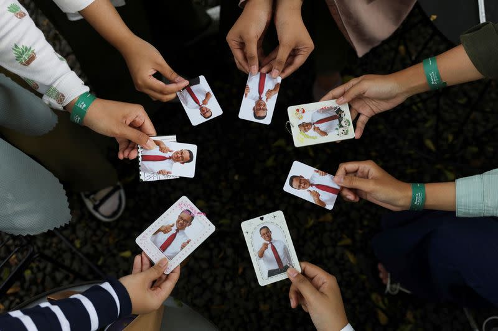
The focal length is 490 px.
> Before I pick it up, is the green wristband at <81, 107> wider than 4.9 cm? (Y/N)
N
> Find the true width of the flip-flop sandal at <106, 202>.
Maybe 9.5 cm.
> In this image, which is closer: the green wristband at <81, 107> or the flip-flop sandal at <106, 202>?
That would be the green wristband.
